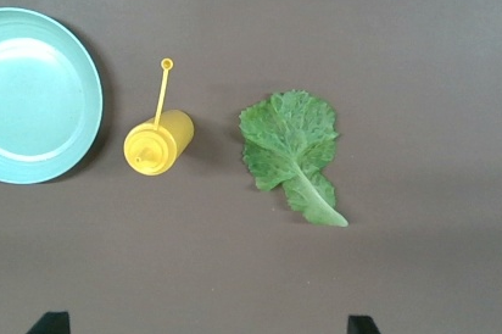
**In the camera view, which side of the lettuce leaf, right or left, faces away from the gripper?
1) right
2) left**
1

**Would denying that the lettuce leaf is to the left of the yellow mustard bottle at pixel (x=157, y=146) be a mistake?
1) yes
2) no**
2

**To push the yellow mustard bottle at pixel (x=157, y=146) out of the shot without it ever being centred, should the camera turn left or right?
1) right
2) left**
1

